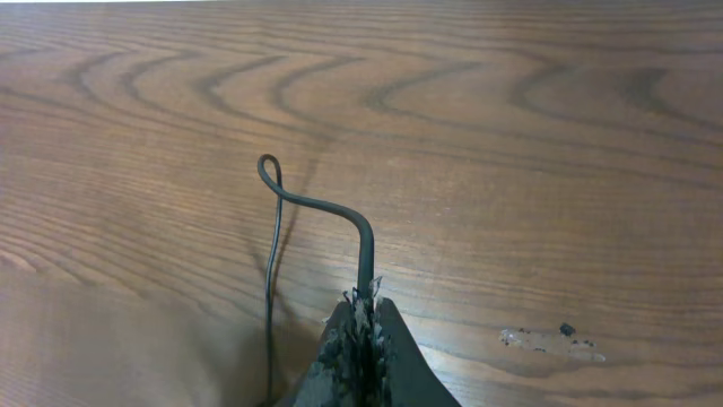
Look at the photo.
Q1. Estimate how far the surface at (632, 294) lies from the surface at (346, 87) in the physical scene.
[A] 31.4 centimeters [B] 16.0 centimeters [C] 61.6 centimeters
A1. A

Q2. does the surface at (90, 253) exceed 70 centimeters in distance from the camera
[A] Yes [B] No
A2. B

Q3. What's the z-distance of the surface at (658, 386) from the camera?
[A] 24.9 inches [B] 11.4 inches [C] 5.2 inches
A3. B

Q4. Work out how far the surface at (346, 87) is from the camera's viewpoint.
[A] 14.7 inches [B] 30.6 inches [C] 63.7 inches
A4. A

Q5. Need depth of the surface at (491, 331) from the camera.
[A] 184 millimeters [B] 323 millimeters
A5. B

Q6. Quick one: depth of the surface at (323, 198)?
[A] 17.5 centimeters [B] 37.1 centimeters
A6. B

